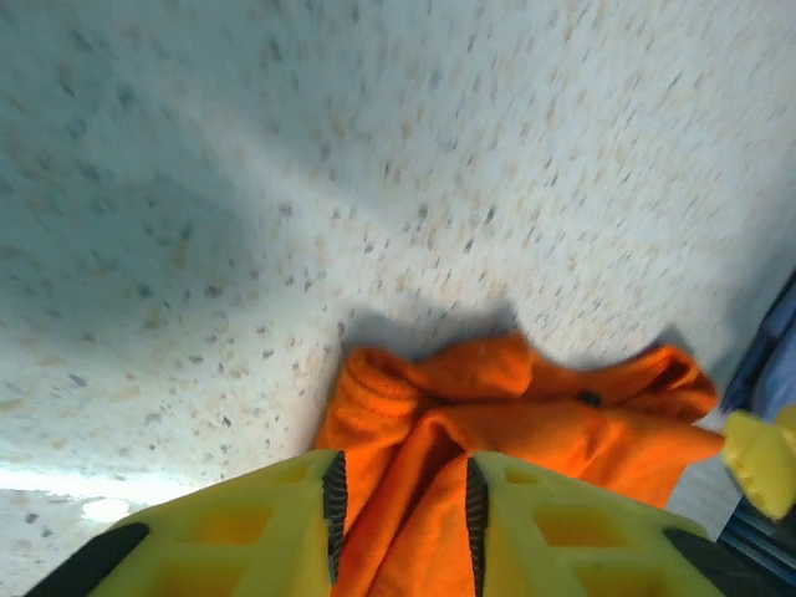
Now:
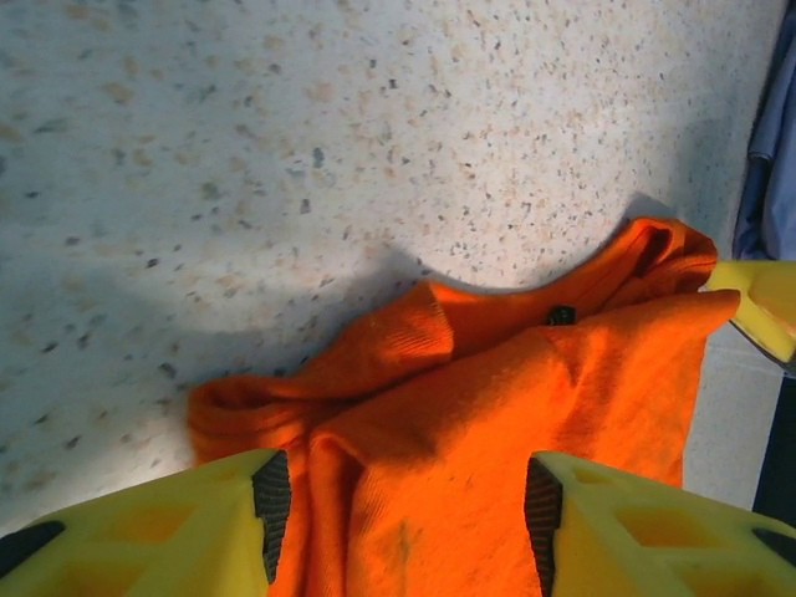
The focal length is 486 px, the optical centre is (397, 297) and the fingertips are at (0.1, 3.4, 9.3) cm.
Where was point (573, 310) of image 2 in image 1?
[599, 399]
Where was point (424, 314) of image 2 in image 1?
[518, 357]
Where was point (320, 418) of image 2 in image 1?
[426, 406]
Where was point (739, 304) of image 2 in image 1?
[722, 448]
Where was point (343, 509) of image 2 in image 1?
[420, 482]
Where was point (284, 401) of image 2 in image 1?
[409, 382]
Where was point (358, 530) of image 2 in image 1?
[436, 498]
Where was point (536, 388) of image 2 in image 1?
[566, 448]
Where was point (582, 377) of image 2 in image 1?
[595, 455]
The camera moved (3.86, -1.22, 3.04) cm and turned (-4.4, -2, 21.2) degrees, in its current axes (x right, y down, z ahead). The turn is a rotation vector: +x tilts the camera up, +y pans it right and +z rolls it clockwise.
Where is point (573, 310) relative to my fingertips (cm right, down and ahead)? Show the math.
Same point in image 1: (599, 399)
Lens distortion: small
With the camera's turn undone = (599, 399) rotated by (4.4, 2, -21.2) degrees = (634, 279)
Parallax in x = 634 - 573 = 61 px
Pixels from centre = 634 - 397 = 237 px
Depth = (focal length * move right - pixels from centre * move ahead) / parallax = (486 * 3.86 - 237 * 3.04) / 61 = (1875.96 - 720.48) / 61 = 1155.48 / 61 = 18.9 cm
Right of the camera = (x - centre x) * depth / focal length = (573 - 397) * 18.9 / 486 = 6.8 cm
Down from the camera = (y - centre y) * depth / focal length = (310 - 297) * 18.9 / 486 = 0.5 cm
From the fingertips = (right, down, depth) - fingertips = (6.8, 0.5, 18.9) - (0.1, 3.4, 9.3) = (6.7, -2.9, 9.6) cm
Between the fingers? no
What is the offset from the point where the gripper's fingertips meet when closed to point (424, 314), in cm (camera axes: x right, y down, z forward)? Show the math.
Same point in image 1: (518, 357)
Lens distortion: small
With the camera's turn undone = (518, 357) rotated by (4.4, 2, -21.2) degrees = (542, 269)
Parallax in x = 542 - 424 = 118 px
Pixels from centre = 542 - 397 = 145 px
Depth = (focal length * move right - pixels from centre * move ahead) / parallax = (486 * 3.86 - 145 * 3.04) / 118 = (1875.96 - 440.8) / 118 = 1435.16 / 118 = 12.2 cm
Right of the camera = (x - centre x) * depth / focal length = (424 - 397) * 12.2 / 486 = 0.7 cm
Down from the camera = (y - centre y) * depth / focal length = (314 - 297) * 12.2 / 486 = 0.4 cm
From the fingertips = (right, down, depth) - fingertips = (0.7, 0.4, 12.2) - (0.1, 3.4, 9.3) = (0.6, -3.0, 2.9) cm
Between the fingers? no
